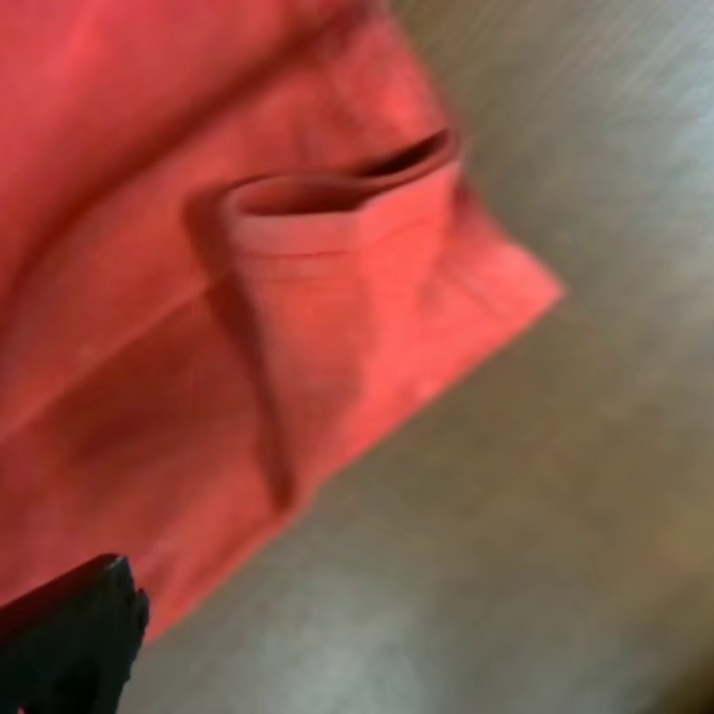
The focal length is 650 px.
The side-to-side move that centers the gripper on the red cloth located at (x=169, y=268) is 5.5 cm to the left.
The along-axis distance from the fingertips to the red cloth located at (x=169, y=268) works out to 5.4 cm.
